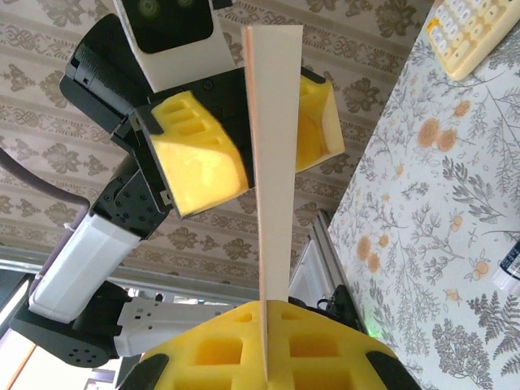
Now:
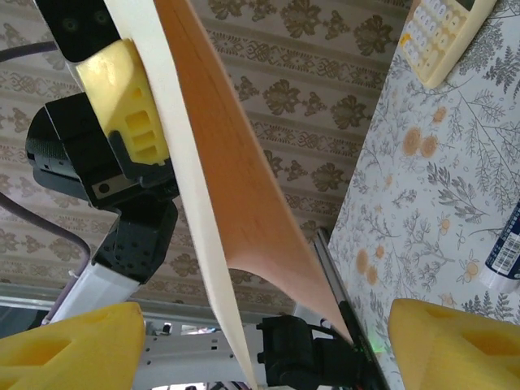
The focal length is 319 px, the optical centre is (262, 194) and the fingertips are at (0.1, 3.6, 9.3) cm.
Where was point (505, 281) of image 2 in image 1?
[518, 284]
